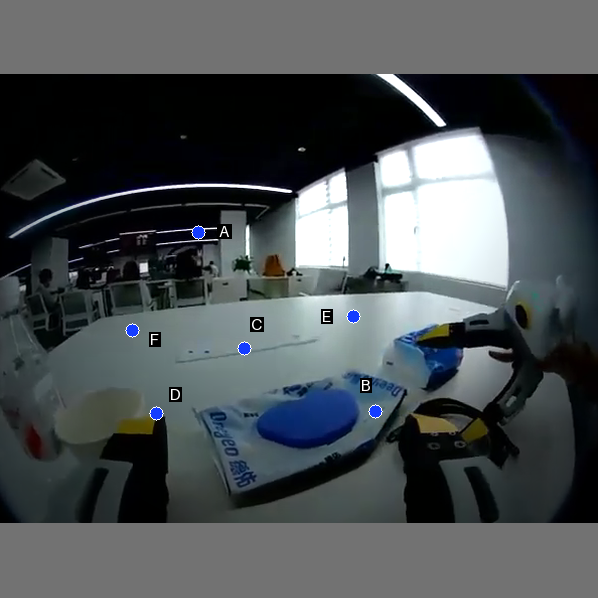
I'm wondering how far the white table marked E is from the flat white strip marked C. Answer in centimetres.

43.7 cm

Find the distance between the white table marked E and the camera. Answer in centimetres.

73.1 cm

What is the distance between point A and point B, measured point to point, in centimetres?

629.5 cm

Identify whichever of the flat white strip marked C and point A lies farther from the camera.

point A

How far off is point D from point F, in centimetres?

49.3 cm

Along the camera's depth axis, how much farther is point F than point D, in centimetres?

33.5 cm

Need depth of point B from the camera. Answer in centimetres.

19.0 cm

